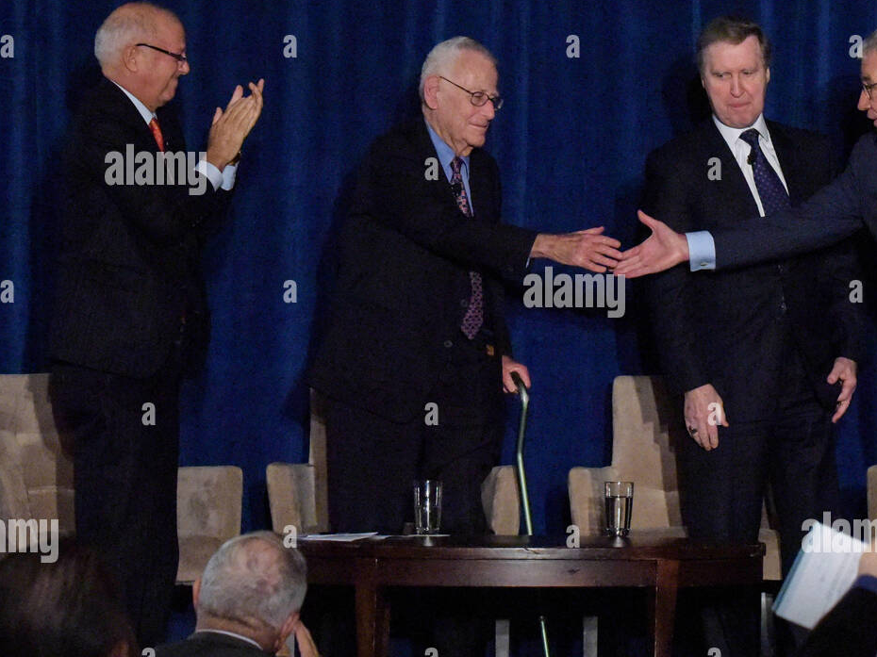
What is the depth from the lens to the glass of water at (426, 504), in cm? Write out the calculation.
Edges: (428, 479), (428, 536)
Physical size across the line of sight ≈ 13.6 cm
Apparent size = 536 − 479 = 57 px
Focal length ≈ 1500 px
Depth = focal length × physical size / apparent size = 1500 × 13.6 / 57 = 357.9 cm
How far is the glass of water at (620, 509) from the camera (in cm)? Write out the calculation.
Edges: (619, 481), (619, 538)
Physical size across the line of sight ≈ 13.9 cm
Apparent size = 538 − 481 = 57 px
Depth = focal length × physical size / apparent size = 1500 × 13.9 / 57 = 365.8 cm
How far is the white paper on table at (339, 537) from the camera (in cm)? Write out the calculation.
Edges: (303, 538), (386, 536)
Physical size across the line of sight ≈ 19.5 cm
Apparent size = √((386 − 303)² + (538 − 536)²) = 83 px
Depth = focal length × physical size / apparent size = 1500 × 19.5 / 83 = 352.4 cm
